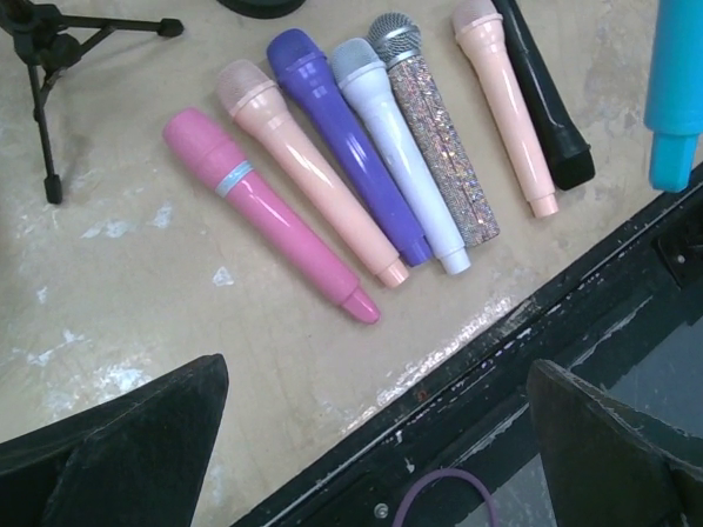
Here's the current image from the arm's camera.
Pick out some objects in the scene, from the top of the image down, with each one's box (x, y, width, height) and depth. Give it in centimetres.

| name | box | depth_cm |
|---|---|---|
| black microphone | [493, 0, 102, 191] | 51.7 |
| light pink microphone | [453, 0, 105, 218] | 49.2 |
| glittery silver microphone | [367, 12, 133, 235] | 46.0 |
| purple microphone | [267, 29, 164, 237] | 43.0 |
| light pink microphone | [217, 60, 192, 228] | 41.1 |
| pink microphone | [162, 108, 218, 215] | 39.9 |

